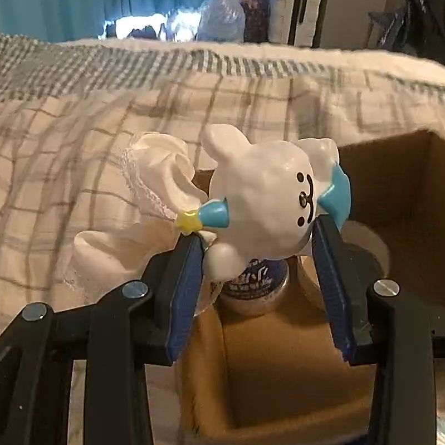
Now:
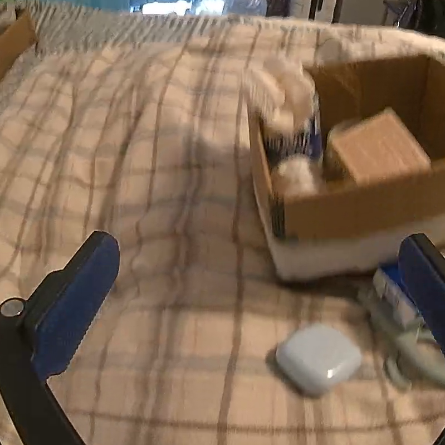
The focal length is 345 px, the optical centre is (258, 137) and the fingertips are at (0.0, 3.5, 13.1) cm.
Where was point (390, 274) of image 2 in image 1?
out of view
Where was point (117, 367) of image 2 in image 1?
out of view
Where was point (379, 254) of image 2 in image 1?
[345, 437]
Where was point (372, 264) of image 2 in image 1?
[335, 444]
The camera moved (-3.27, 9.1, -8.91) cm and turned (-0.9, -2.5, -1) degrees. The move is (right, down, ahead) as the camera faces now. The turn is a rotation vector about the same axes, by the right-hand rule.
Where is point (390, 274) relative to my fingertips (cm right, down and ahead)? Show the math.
In image 1: out of view, so can't triangulate
Depth ≈ 22.4 cm
Right of the camera ≈ 9.6 cm
Down from the camera ≈ 10.0 cm
Offset = (right, down, depth) - fingertips = (9.6, 10.0, 22.4) - (0.0, 3.5, 13.1) = (9.6, 6.5, 9.3) cm
Would the fingertips close on that exact spot? no
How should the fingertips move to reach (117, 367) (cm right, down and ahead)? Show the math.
In image 1: out of view, so can't triangulate
Depth ≈ 19.3 cm
Right of the camera ≈ -10.2 cm
Down from the camera ≈ 16.7 cm
Offset = (right, down, depth) - fingertips = (-10.2, 16.7, 19.3) - (0.0, 3.5, 13.1) = (-10.2, 13.2, 6.2) cm
Would the fingertips close on that exact spot? no
